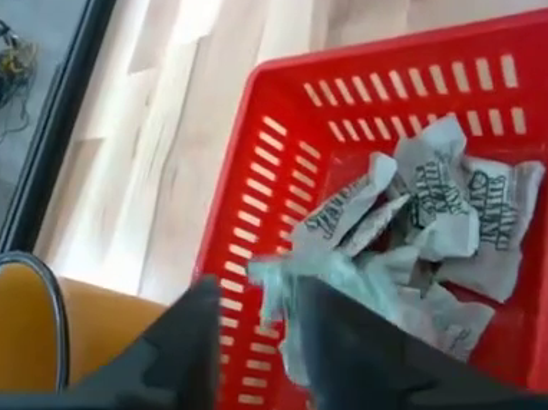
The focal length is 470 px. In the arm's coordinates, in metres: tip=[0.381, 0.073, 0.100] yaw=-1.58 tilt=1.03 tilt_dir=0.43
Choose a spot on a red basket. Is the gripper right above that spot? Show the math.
Red basket: pixel (429, 225)
Going straight down, the gripper lands at: (389, 367)
Gap right in the image ≈ 0.031 m
Gap up in the image ≈ 0.038 m
Image right, in the arm's axes = (cos(yaw), sin(yaw)) = (cos(-1.58), sin(-1.58)) = (-0.009, -1.000)
Image up, in the arm's axes = (-sin(yaw), cos(yaw)) = (1.000, -0.009)
Move = gap right × image right + gap up × image up = 0.031 × (-0.009, -1.000) + 0.038 × (1.000, -0.009) = (0.038, -0.031) m
New position = tip + move = (0.381, 0.073) + (0.038, -0.031) = (0.419, 0.042) m
Distance to move = √(0.038² + (-0.031)²) = 0.049 m
Lined up (within 0.02 m)? 0.049 ≥ 0.02, so no
